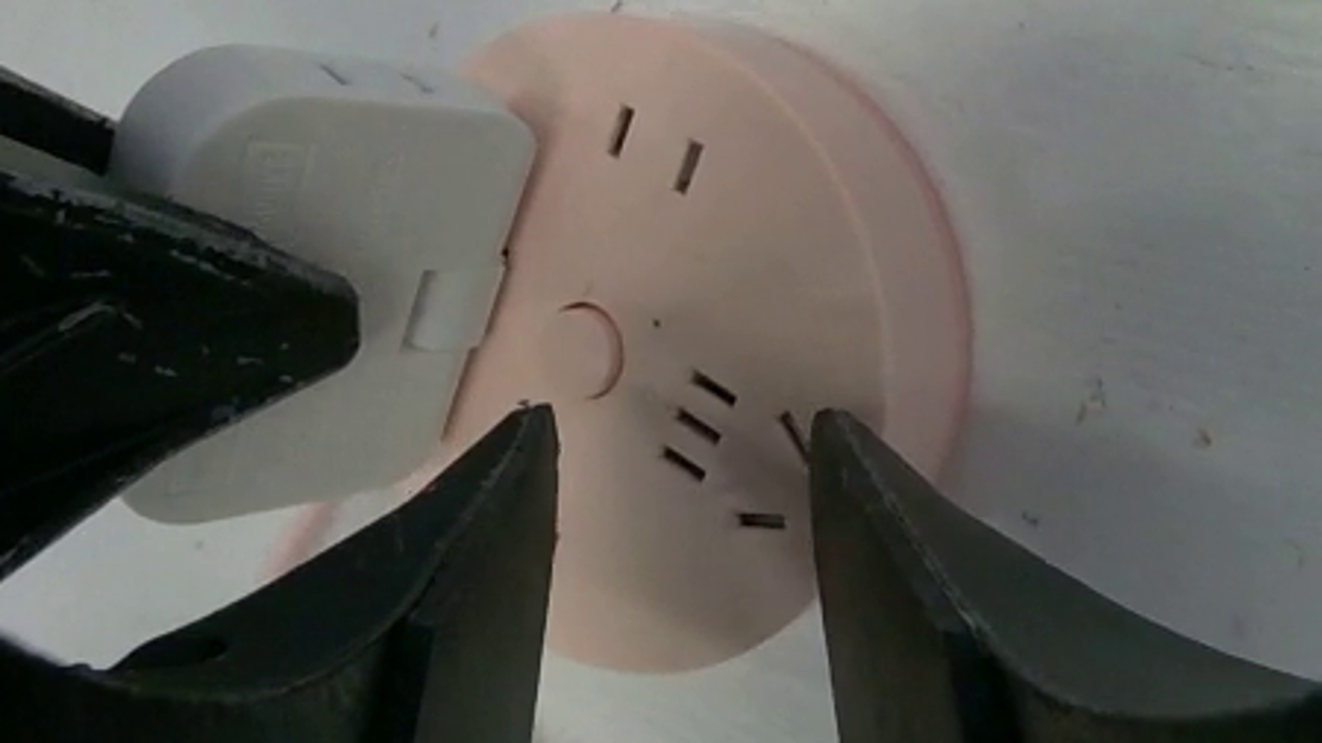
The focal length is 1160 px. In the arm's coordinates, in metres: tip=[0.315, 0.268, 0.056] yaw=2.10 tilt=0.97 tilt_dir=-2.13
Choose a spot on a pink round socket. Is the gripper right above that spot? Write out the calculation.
Pink round socket: at (732, 259)
Spot straight below the gripper: (735, 425)
Gap right in the picture: about 0.001 m
Gap up in the picture: about 0.024 m
Picture right, in the arm's axes = (cos(yaw), sin(yaw)) = (cos(2.10), sin(2.10)) = (-0.505, 0.863)
Picture up, in the arm's axes = (-sin(yaw), cos(yaw)) = (-0.863, -0.505)
Move = gap right * picture right + gap up * picture up = 0.001 * (-0.505, 0.863) + 0.024 * (-0.863, -0.505) = (-0.021, -0.011) m
Target = tip + move = (0.315, 0.268) + (-0.021, -0.011) = (0.294, 0.257) m
Distance to move = sqrt((-0.021)^2 + (-0.011)^2) = 0.024 m
Lined up (within 0.02 m)? 0.024 >= 0.02, so no
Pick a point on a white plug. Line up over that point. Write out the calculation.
White plug: at (380, 171)
Spot straight below the gripper: (735, 425)
Gap right in the picture: about -0.034 m
Gap up in the picture: about 0.035 m
Picture right, in the arm's axes = (cos(yaw), sin(yaw)) = (cos(2.10), sin(2.10)) = (-0.505, 0.863)
Picture up, in the arm's axes = (-sin(yaw), cos(yaw)) = (-0.863, -0.505)
Move = gap right * picture right + gap up * picture up = -0.034 * (-0.505, 0.863) + 0.035 * (-0.863, -0.505) = (-0.013, -0.047) m
Target = tip + move = (0.315, 0.268) + (-0.013, -0.047) = (0.302, 0.221) m
Distance to move = sqrt((-0.013)^2 + (-0.047)^2) = 0.049 m
Already lined up (within 0.02 m)? 0.049 >= 0.02, so no
